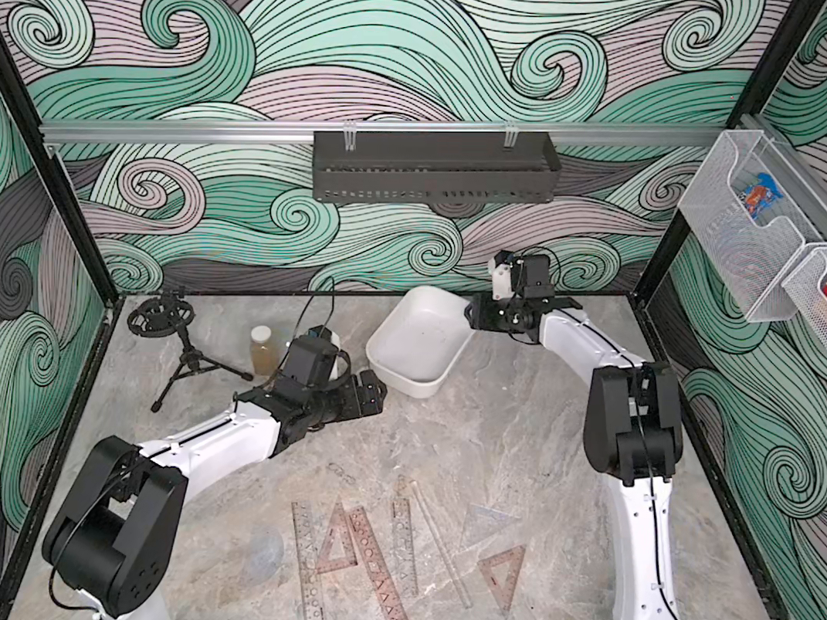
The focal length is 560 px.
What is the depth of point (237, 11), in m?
0.845
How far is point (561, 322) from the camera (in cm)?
79.3
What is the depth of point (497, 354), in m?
1.138
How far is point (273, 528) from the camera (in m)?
0.902
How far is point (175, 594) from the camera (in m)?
0.833
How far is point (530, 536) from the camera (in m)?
0.887
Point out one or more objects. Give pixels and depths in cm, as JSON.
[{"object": "blue clear protractor", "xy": [266, 548], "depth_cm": 88.3}, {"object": "blue packet in bin", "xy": [765, 189], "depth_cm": 85.1}]
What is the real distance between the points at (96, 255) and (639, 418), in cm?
105.6
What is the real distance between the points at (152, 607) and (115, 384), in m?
0.608
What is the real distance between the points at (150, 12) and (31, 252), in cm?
45.0
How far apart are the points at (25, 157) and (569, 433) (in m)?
1.076
